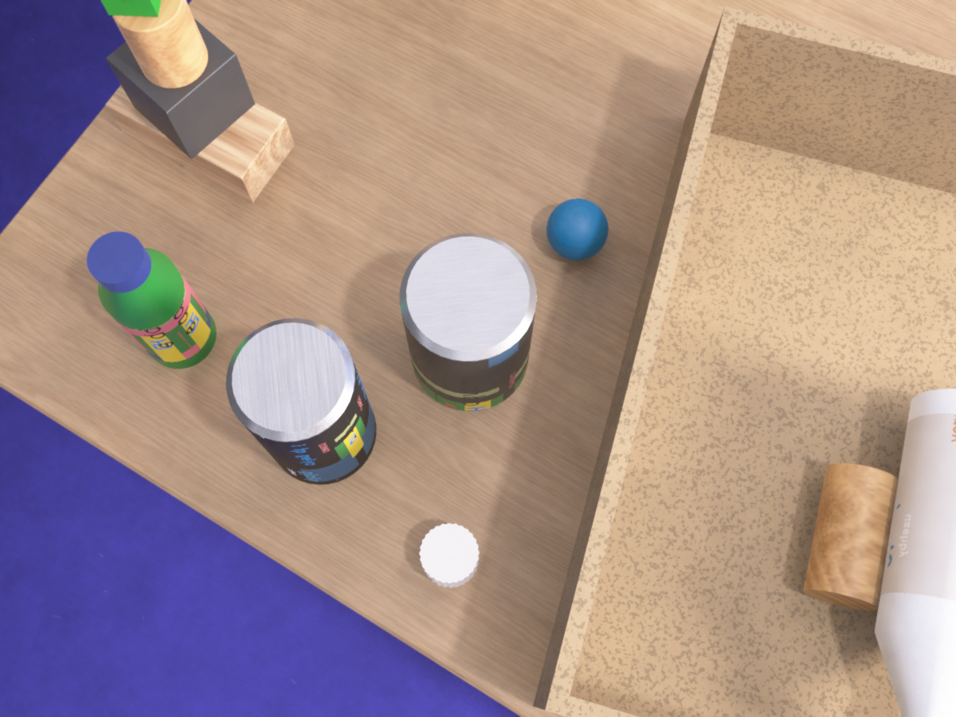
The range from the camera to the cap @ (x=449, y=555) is 58 centimetres.
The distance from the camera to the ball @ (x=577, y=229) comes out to 64 centimetres.
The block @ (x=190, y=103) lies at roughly 61 centimetres from the camera.
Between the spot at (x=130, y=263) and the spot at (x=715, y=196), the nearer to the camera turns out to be the spot at (x=130, y=263).
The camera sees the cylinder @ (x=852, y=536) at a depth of 57 centimetres.
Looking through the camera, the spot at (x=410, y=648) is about 134 centimetres away.
